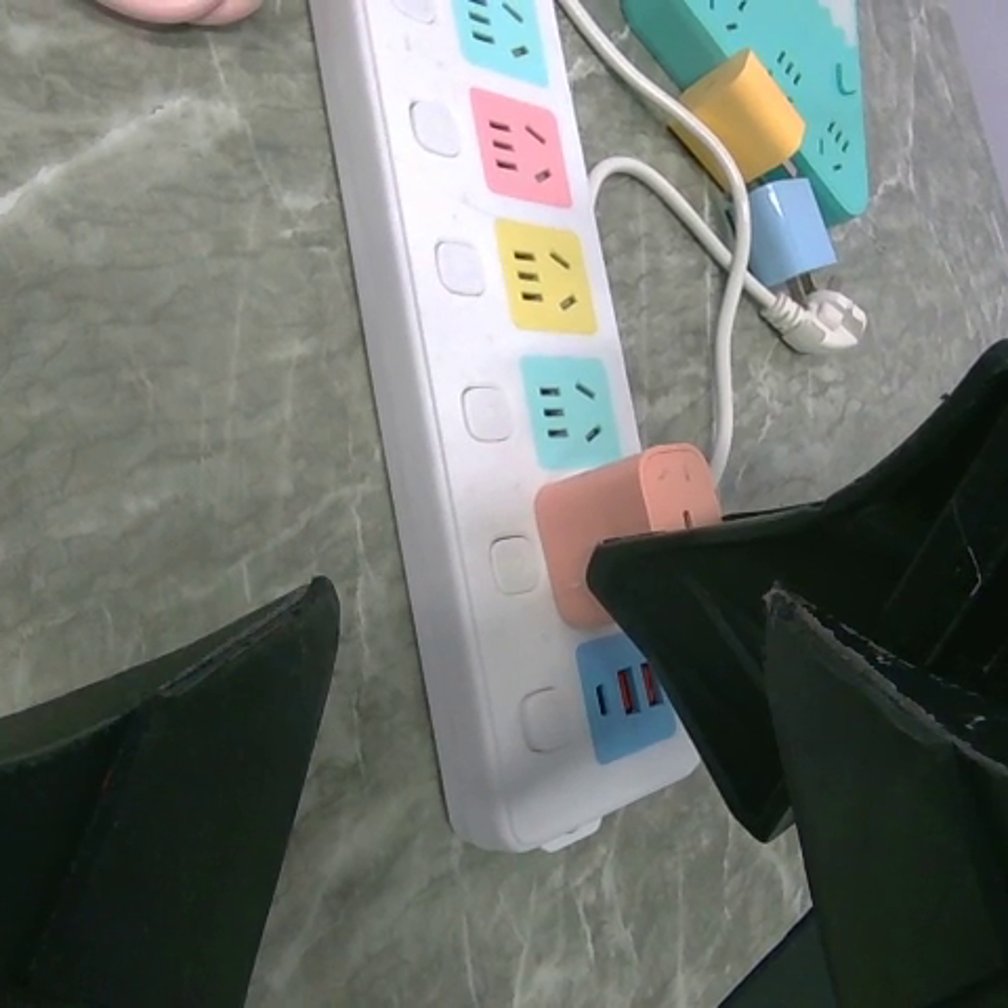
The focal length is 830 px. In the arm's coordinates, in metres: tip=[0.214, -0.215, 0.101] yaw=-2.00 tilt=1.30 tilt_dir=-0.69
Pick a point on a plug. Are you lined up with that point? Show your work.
Plug: pixel (660, 488)
Spot straight below the gripper: (325, 655)
Error right in the picture: about 0.048 m
Error up in the picture: about 0.039 m
Picture right, in the arm's axes = (cos(yaw), sin(yaw)) = (cos(-2.00), sin(-2.00)) = (-0.416, -0.909)
Picture up, in the arm's axes = (-sin(yaw), cos(yaw)) = (0.909, -0.416)
Move = error right * picture right + error up * picture up = 0.048 * (-0.416, -0.909) + 0.039 * (0.909, -0.416) = (0.015, -0.060) m
New position = tip + move = (0.214, -0.215) + (0.015, -0.060) = (0.229, -0.275) m
Length of the move = sqrt(0.015^2 + (-0.060)^2) = 0.062 m
Lined up (within 0.02 m)? 0.062 >= 0.02, so no
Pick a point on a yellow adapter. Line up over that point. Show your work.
Yellow adapter: pixel (736, 99)
Spot straight below the gripper: (325, 655)
Error right in the picture: about 0.131 m
Error up in the picture: about 0.238 m
Picture right, in the arm's axes = (cos(yaw), sin(yaw)) = (cos(-2.00), sin(-2.00)) = (-0.416, -0.909)
Picture up, in the arm's axes = (-sin(yaw), cos(yaw)) = (0.909, -0.416)
Move = error right * picture right + error up * picture up = 0.131 * (-0.416, -0.909) + 0.238 * (0.909, -0.416) = (0.162, -0.218) m
New position = tip + move = (0.214, -0.215) + (0.162, -0.218) = (0.376, -0.433) m
Length of the move = sqrt(0.162^2 + (-0.218)^2) = 0.272 m
Lined up to begin with (within 0.02 m)? 0.272 >= 0.02, so no
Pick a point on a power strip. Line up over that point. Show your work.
Power strip: pixel (492, 345)
Spot straight below the gripper: (325, 655)
Error right in the picture: about 0.024 m
Error up in the picture: about 0.086 m
Picture right, in the arm's axes = (cos(yaw), sin(yaw)) = (cos(-2.00), sin(-2.00)) = (-0.416, -0.909)
Picture up, in the arm's axes = (-sin(yaw), cos(yaw)) = (0.909, -0.416)
Move = error right * picture right + error up * picture up = 0.024 * (-0.416, -0.909) + 0.086 * (0.909, -0.416) = (0.068, -0.058) m
New position = tip + move = (0.214, -0.215) + (0.068, -0.058) = (0.282, -0.273) m
Length of the move = sqrt(0.068^2 + (-0.058)^2) = 0.089 m
Lined up to begin with (within 0.02 m)? 0.089 >= 0.02, so no
